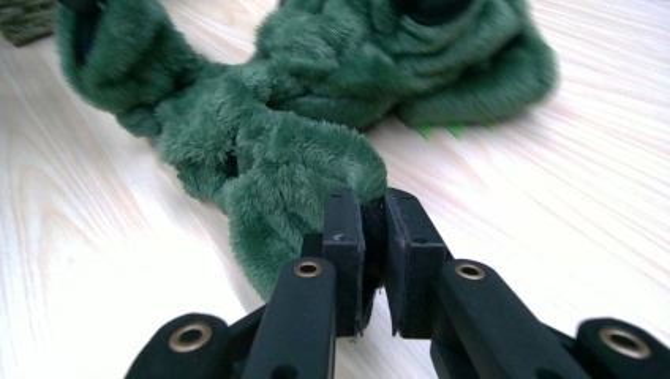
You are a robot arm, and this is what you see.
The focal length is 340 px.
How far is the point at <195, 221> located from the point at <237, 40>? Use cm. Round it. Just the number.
16
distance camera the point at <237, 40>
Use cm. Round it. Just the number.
26
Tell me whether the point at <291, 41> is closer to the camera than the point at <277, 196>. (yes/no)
No.
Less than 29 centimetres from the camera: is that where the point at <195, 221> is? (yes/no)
Yes.
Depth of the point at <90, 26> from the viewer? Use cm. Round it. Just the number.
15
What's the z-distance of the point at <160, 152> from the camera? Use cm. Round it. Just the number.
16
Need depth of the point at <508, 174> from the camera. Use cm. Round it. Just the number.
17
